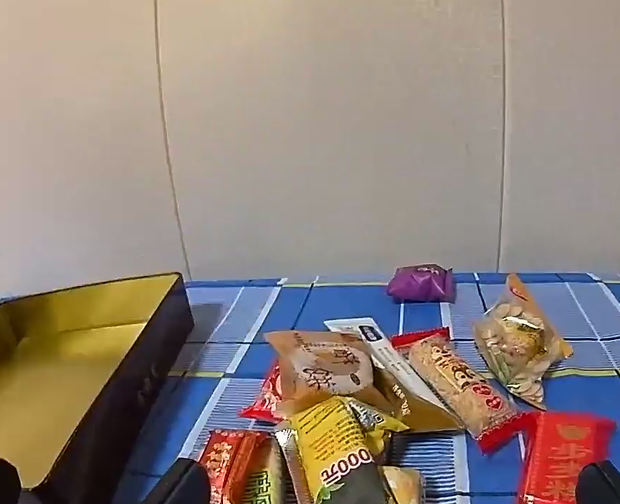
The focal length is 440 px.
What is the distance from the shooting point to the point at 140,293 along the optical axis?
1.429 ft

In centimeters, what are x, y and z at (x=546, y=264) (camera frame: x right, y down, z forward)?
(29.3, 0.7, 49.4)

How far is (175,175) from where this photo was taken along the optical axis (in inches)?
21.72

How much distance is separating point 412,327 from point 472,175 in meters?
0.213

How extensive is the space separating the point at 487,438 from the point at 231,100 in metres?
0.457

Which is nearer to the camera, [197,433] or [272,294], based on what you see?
[197,433]

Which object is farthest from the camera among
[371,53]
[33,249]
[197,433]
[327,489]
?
[33,249]

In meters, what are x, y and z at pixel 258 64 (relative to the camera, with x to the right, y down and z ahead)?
(-0.069, -0.225, 0.492)

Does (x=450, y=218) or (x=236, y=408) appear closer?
(x=236, y=408)

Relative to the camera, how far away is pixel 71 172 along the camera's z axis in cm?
56.9

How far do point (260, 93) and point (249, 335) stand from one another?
0.283m

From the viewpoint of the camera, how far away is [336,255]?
544mm

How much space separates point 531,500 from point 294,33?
504mm

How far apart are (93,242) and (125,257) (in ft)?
0.205

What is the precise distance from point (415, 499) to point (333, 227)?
385mm

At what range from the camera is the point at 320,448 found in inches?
8.42

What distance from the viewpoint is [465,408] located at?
24.4cm

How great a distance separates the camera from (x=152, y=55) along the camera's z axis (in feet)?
1.646

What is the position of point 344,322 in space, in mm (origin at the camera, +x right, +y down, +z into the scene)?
(31, 64, 398)

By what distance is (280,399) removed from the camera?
0.281 metres

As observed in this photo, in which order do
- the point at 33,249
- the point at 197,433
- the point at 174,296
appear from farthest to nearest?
the point at 33,249 > the point at 174,296 > the point at 197,433

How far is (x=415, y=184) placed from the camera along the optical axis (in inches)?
19.67
